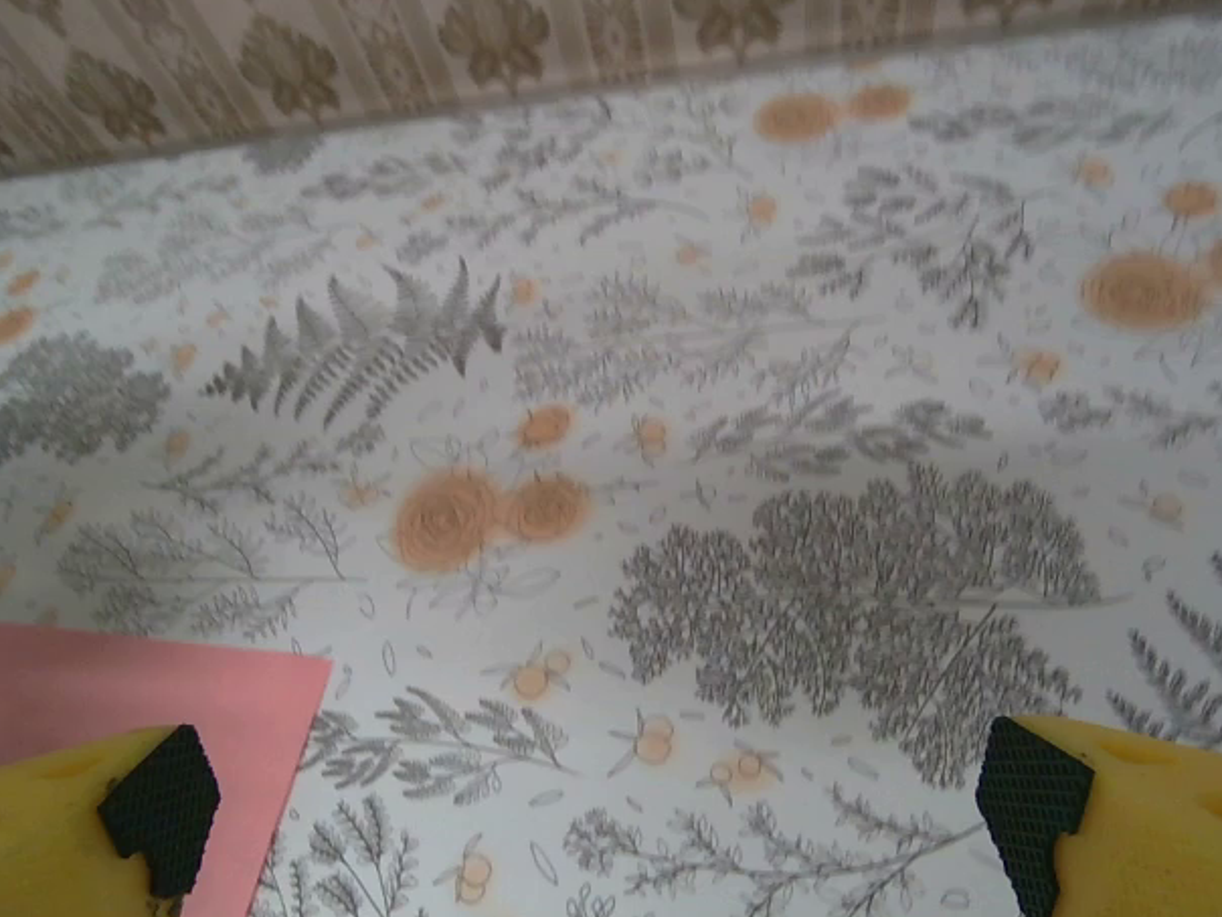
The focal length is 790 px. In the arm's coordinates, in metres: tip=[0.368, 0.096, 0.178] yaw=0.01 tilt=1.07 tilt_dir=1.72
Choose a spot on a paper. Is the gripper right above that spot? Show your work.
Paper: pixel (37, 689)
Where the gripper would land: (730, 901)
Gap right in the picture ≈ -0.270 m
Gap up in the picture ≈ 0.085 m
Picture right, in the arm's axes = (cos(yaw), sin(yaw)) = (cos(0.01), sin(0.01)) = (1.000, 0.010)
Picture up, in the arm's axes = (-sin(yaw), cos(yaw)) = (-0.010, 1.000)
Move = gap right · picture right + gap up · picture up = -0.270 · (1.000, 0.010) + 0.085 · (-0.010, 1.000) = (-0.271, 0.082) m
Goal = tip + move = (0.368, 0.096) + (-0.271, 0.082) = (0.097, 0.178) m
Distance to move = √((-0.271)² + 0.082²) = 0.283 m
Lined up (within 0.02 m)? 0.283 ≥ 0.02, so no
